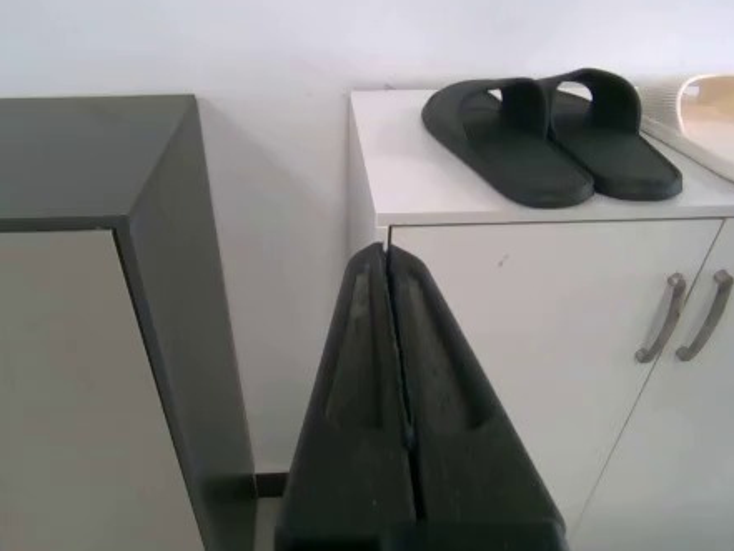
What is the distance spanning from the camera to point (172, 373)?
44.3 cm

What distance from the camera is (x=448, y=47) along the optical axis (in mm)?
582

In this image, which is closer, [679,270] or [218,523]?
[679,270]

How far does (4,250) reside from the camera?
1.139ft

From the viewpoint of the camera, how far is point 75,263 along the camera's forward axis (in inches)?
14.05

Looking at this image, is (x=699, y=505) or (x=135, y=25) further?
(x=699, y=505)

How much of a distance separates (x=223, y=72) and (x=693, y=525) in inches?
31.22

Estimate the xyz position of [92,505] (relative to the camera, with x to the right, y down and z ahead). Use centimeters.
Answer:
(-28.8, 24.0, 53.8)

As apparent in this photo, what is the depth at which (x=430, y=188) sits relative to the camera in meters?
0.396

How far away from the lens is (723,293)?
43.0 centimetres

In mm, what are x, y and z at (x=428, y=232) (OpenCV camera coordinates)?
(40, -30, 375)

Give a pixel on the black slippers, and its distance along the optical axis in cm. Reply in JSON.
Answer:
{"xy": [553, 134], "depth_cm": 45.8}

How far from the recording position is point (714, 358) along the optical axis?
0.496m

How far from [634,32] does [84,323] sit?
2.046 ft

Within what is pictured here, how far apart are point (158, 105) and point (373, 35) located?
0.231 metres

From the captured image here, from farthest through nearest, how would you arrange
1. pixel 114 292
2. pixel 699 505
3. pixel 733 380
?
pixel 699 505 > pixel 733 380 > pixel 114 292

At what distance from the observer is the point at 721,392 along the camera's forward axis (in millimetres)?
528

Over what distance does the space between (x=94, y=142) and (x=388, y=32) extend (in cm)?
31.2
